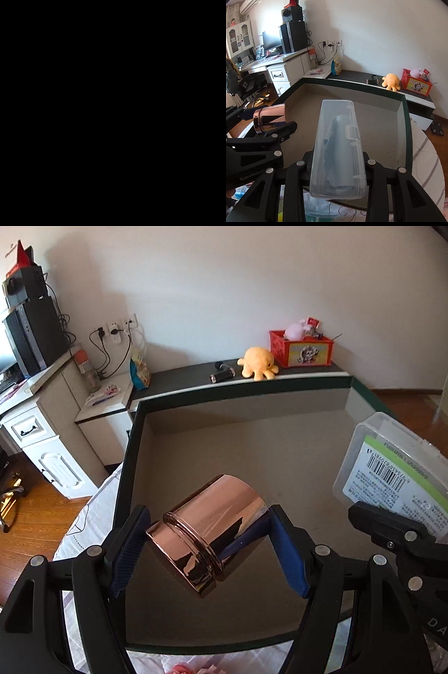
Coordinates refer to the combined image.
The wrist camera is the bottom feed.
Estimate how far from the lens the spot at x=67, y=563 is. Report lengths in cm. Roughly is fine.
6 centimetres
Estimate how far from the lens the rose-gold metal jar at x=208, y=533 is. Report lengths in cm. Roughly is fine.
8 centimetres
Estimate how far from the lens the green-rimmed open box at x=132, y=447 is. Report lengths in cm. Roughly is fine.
18 centimetres
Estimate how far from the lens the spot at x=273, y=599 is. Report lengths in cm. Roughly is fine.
13 centimetres
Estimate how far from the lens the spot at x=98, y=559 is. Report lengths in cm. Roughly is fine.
6 centimetres
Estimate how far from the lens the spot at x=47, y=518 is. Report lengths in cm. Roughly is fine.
94 centimetres
